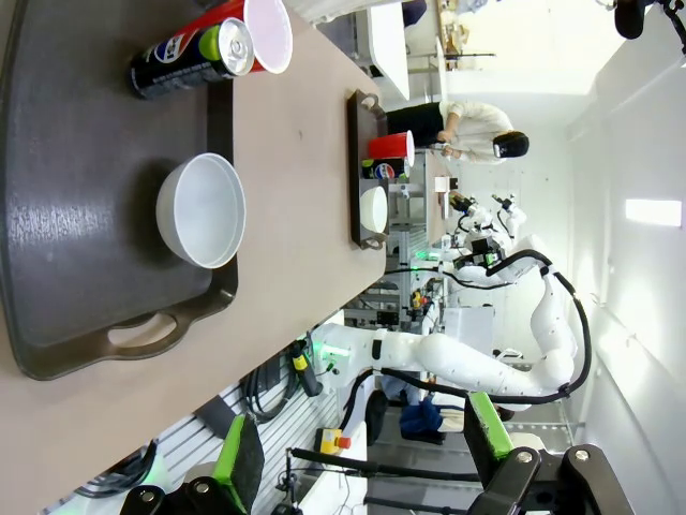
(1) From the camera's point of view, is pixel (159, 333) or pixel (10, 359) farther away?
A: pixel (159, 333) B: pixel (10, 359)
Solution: A: pixel (159, 333)
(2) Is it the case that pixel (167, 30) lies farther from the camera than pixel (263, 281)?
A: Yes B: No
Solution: B: No
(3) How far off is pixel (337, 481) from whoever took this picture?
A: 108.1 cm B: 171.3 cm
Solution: A: 108.1 cm
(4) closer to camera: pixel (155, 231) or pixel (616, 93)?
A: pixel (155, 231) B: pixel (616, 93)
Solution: A: pixel (155, 231)
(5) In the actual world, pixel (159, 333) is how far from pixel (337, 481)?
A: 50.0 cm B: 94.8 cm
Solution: B: 94.8 cm
